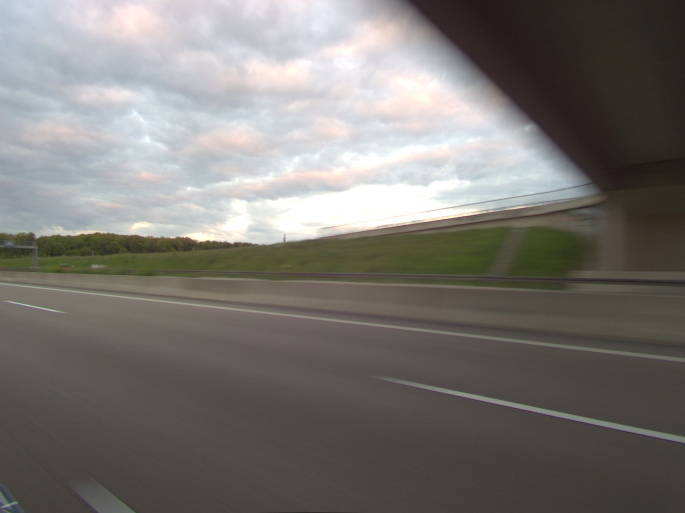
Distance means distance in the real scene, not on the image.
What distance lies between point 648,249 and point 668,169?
7686 millimetres

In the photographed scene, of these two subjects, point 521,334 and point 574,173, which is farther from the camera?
point 574,173

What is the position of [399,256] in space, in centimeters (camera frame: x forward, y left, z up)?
(3910, -508, 1)

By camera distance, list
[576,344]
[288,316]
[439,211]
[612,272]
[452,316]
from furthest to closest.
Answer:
[439,211], [612,272], [288,316], [452,316], [576,344]

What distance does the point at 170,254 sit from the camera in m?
67.8

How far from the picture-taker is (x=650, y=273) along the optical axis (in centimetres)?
2572

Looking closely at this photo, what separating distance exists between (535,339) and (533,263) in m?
24.7

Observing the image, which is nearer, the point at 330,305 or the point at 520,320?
the point at 520,320

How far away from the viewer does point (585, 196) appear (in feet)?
109

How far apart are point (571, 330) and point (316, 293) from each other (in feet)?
21.9

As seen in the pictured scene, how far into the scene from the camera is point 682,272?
2493 centimetres

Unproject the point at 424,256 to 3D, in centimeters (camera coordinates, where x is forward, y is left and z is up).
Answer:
(3730, -702, 3)

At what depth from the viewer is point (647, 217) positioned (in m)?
26.3

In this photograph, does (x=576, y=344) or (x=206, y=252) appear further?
(x=206, y=252)

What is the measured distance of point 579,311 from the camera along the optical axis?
8.56 metres

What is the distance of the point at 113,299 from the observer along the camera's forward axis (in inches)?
676

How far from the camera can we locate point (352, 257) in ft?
138

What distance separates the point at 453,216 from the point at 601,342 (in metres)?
33.2

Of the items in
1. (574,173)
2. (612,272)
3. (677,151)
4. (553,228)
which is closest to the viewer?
(677,151)

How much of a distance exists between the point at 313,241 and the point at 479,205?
18.7 meters

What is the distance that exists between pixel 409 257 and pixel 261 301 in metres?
25.6

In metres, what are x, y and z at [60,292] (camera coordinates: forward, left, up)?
(21.89, 15.13, -1.89)

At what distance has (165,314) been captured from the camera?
12.0 metres
